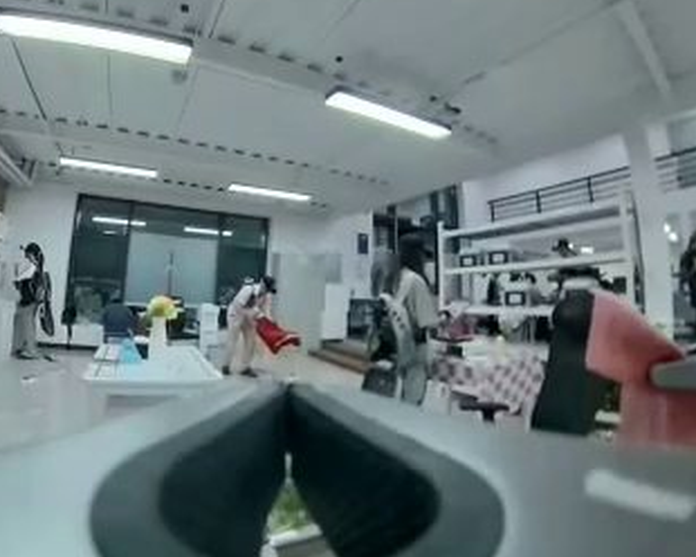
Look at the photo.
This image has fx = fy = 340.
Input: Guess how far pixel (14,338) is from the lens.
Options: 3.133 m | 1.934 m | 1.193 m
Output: 3.133 m
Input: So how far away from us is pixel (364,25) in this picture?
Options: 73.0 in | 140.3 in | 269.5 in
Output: 73.0 in
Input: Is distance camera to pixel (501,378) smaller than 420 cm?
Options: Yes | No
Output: Yes
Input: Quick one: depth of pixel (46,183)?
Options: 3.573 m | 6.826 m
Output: 3.573 m
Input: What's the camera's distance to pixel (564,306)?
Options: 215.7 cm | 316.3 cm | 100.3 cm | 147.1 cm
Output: 147.1 cm
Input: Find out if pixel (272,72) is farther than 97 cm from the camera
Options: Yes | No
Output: Yes
